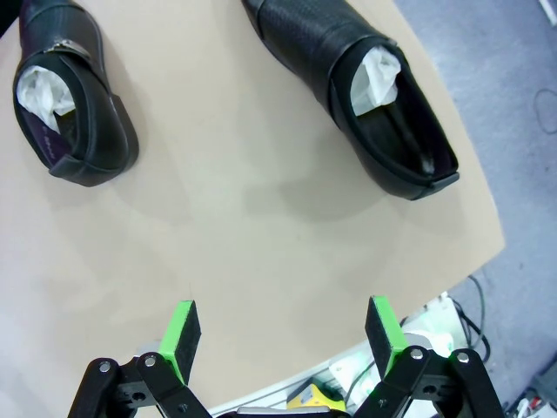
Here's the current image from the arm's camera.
What's the distance from my viewpoint to the spot at pixel column 32, row 152? Answer: I'd estimate 29.2 cm.
What's the distance from my viewpoint to the spot at pixel column 534, row 141? Answer: I'd estimate 113.1 cm.
What's the distance from my viewpoint to the spot at pixel column 398, row 371? Answer: I'd estimate 8.0 cm.
